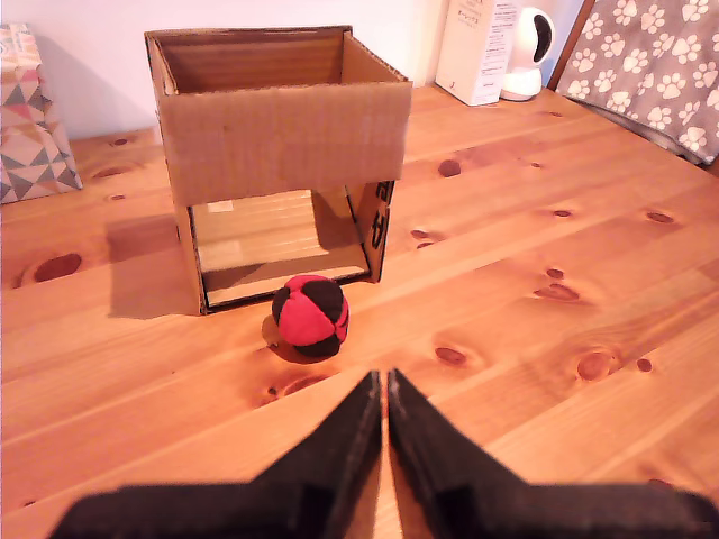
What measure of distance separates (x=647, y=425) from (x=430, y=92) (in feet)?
1.84

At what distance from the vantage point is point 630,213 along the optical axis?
54.7 cm

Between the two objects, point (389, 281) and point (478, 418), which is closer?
point (478, 418)

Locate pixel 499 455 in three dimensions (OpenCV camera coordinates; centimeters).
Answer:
(8.6, 11.5, 32.1)

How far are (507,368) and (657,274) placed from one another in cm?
20.6

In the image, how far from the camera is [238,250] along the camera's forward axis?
40.4cm

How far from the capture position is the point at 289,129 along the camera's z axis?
12.05 inches

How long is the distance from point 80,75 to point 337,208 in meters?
0.32

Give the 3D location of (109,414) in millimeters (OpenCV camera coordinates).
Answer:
(-159, 89, 321)

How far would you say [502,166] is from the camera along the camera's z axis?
0.60m

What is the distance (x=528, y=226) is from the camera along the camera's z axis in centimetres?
51.4

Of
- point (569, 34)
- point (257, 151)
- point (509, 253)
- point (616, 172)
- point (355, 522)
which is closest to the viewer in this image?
point (355, 522)

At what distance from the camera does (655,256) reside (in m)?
0.49

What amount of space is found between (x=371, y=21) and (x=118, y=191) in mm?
386

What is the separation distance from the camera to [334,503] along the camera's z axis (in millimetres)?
65

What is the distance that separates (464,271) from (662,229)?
0.777 feet

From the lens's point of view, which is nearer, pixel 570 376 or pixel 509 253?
pixel 570 376

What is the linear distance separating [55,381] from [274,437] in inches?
5.97

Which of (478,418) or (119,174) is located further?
(119,174)

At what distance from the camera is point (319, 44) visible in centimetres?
39.1

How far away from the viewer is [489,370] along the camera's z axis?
0.37 metres

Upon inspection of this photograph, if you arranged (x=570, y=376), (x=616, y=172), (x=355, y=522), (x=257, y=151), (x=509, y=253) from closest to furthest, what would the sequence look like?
1. (x=355, y=522)
2. (x=257, y=151)
3. (x=570, y=376)
4. (x=509, y=253)
5. (x=616, y=172)

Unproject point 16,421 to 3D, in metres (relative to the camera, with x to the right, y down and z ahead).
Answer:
(-0.213, 0.091, 0.312)
